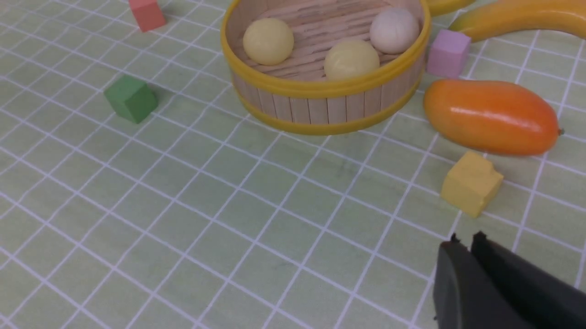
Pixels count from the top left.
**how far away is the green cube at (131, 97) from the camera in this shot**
44.7 centimetres

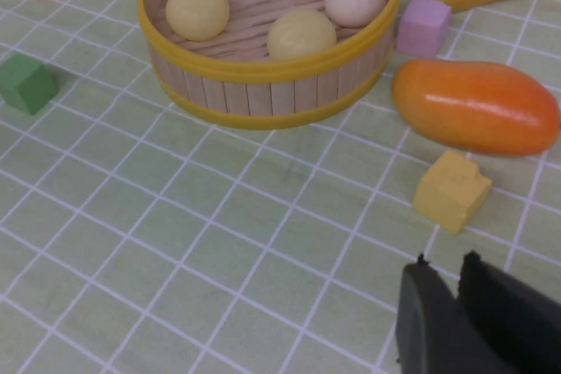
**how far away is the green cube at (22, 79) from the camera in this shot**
44.6 centimetres

